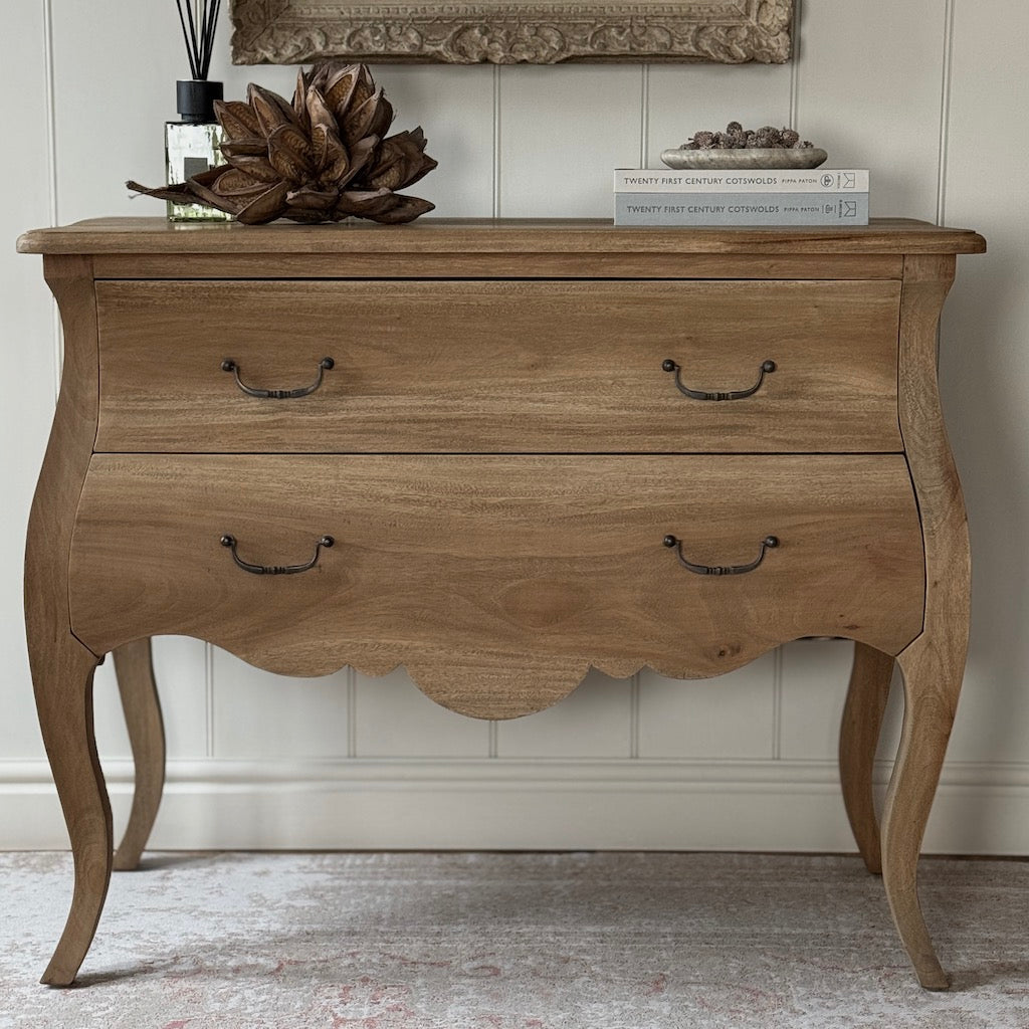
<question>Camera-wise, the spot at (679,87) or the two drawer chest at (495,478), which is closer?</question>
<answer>the two drawer chest at (495,478)</answer>
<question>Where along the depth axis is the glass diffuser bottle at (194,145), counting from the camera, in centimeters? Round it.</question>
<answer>The glass diffuser bottle at (194,145) sits about 227 centimeters away.</answer>
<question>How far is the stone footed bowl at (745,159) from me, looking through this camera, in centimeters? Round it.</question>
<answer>That's 219 centimeters.</answer>
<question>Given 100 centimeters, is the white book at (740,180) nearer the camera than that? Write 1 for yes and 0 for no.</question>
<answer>0</answer>
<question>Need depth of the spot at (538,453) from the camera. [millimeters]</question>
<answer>It's 2073 millimeters away.</answer>
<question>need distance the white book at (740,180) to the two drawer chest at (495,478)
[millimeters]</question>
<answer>Roughly 428 millimeters.</answer>
